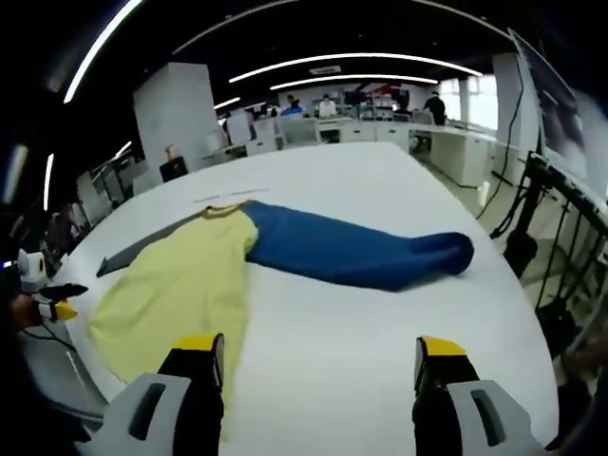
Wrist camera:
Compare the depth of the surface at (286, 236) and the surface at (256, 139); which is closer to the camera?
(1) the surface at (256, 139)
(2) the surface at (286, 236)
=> 2
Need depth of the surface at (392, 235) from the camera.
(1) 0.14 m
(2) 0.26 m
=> 2
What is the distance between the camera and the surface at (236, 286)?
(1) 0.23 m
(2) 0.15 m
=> 1
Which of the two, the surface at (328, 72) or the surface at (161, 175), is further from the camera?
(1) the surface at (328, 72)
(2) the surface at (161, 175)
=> 1
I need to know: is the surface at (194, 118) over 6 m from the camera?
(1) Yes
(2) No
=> 2
